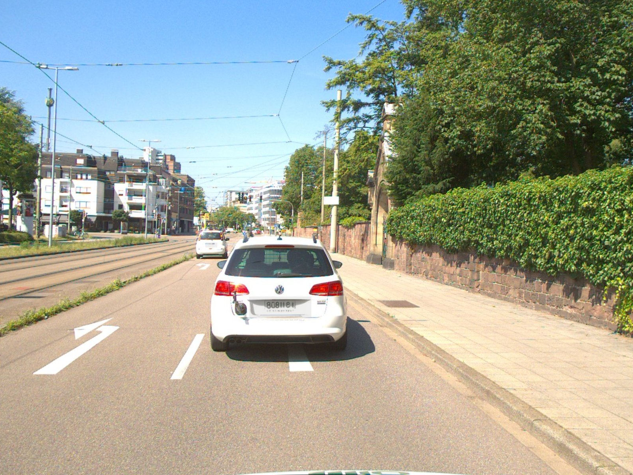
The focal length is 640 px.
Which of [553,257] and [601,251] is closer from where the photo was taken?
[601,251]

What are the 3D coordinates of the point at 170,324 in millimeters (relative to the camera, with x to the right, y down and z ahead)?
(-2436, 1391, 10731)

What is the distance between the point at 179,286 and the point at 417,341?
11056mm

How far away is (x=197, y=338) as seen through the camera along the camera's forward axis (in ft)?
30.4

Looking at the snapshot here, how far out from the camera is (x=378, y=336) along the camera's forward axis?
30.8ft

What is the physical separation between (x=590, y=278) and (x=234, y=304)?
5.84m

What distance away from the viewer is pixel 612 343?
8.33 metres

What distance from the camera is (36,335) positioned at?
934 cm

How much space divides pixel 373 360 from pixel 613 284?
4.14 metres

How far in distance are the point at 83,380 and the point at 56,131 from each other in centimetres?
3465

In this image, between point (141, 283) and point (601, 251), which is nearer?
point (601, 251)

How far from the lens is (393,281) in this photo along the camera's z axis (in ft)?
59.2

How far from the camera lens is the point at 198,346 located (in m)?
8.64

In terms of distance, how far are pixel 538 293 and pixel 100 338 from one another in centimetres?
800

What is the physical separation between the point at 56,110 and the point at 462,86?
88.8 ft

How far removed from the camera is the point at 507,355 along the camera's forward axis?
7.52 metres

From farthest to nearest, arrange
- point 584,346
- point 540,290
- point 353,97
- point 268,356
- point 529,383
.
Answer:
point 353,97 → point 540,290 → point 584,346 → point 268,356 → point 529,383

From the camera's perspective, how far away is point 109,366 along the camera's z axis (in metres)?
7.20

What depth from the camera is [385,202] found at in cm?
2903

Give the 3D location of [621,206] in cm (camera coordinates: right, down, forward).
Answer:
(436, -43, 906)

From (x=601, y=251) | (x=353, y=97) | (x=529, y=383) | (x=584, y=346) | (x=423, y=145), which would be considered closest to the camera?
(x=529, y=383)

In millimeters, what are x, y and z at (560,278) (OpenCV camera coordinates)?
(4389, 707, 11415)

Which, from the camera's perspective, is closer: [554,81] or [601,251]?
[601,251]
